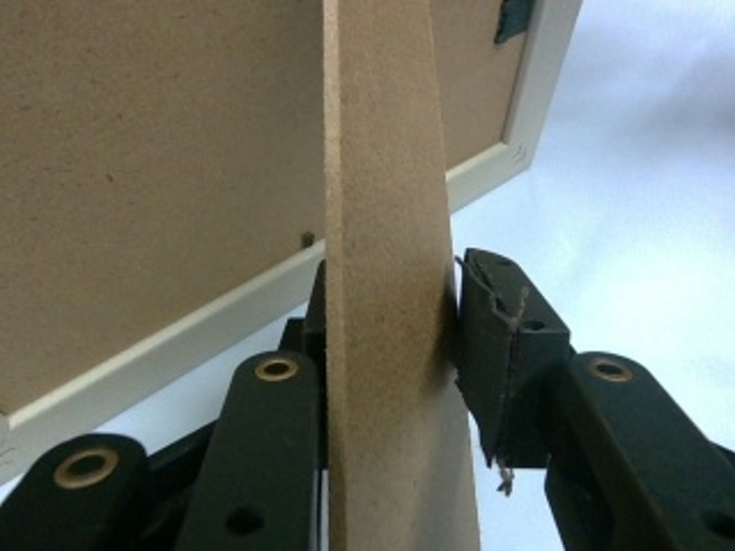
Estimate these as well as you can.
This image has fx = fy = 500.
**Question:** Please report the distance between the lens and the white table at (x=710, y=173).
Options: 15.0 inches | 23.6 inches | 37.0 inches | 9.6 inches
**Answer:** 9.6 inches

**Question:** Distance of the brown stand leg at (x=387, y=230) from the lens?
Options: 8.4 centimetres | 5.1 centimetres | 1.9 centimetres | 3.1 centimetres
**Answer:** 8.4 centimetres

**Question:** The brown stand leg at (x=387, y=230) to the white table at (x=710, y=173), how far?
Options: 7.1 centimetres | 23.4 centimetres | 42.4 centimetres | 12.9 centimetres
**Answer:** 23.4 centimetres

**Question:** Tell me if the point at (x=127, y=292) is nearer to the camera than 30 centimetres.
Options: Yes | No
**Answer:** Yes

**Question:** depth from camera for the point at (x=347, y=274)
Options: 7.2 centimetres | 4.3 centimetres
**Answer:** 7.2 centimetres

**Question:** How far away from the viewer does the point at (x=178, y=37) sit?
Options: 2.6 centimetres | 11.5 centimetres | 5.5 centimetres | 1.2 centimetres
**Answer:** 11.5 centimetres

